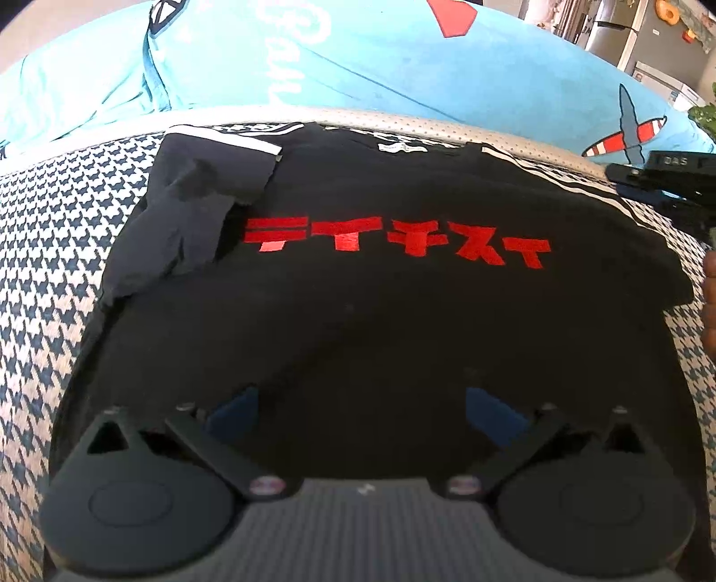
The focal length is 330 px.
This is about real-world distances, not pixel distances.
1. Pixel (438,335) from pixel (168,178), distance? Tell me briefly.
Straight line: 8.5 inches.
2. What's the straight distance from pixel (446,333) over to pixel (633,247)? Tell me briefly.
~9.6 inches
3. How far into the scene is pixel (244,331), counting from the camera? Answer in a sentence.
I'd say 6.5 inches.
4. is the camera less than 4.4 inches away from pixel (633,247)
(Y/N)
N
